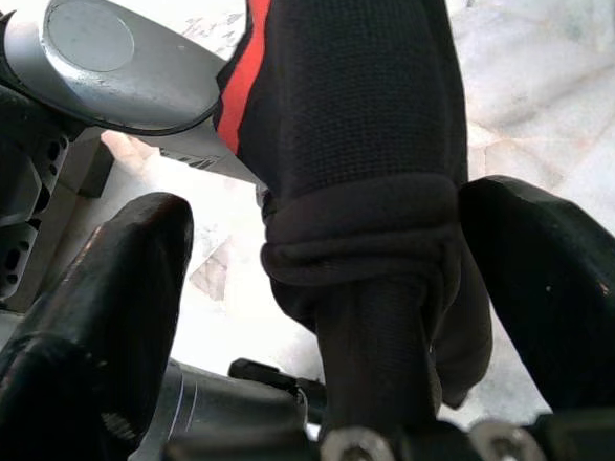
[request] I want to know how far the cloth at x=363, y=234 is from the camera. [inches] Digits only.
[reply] 3.1
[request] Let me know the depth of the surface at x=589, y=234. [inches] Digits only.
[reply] 2.7
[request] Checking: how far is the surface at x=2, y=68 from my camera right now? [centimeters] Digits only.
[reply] 25.2
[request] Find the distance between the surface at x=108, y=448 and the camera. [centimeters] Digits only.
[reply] 6.3
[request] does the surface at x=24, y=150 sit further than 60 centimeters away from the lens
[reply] no
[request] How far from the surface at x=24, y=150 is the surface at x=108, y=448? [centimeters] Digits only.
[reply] 25.0
